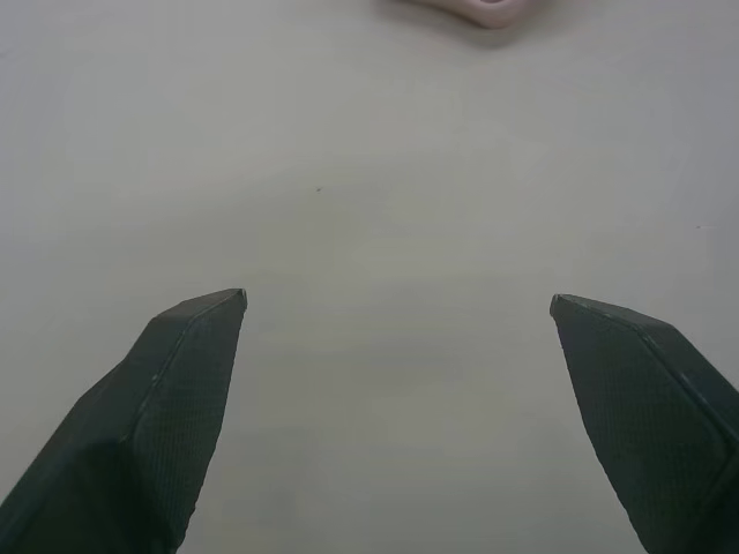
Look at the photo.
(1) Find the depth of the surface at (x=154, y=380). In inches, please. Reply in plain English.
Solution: Measured from the camera, the surface at (x=154, y=380) is 2.4 in away.
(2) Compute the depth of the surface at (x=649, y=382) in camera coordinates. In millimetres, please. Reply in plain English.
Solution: From where the picture was taken, the surface at (x=649, y=382) is about 68 mm away.
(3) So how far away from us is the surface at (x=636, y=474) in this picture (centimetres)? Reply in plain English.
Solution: From the lens, the surface at (x=636, y=474) is about 7.0 cm away.
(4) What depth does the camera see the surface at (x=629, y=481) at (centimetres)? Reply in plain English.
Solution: The estimated depth of the surface at (x=629, y=481) from the camera is 7.2 cm.
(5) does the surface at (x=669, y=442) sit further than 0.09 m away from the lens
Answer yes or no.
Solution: no
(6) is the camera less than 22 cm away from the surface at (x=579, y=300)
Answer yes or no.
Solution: yes
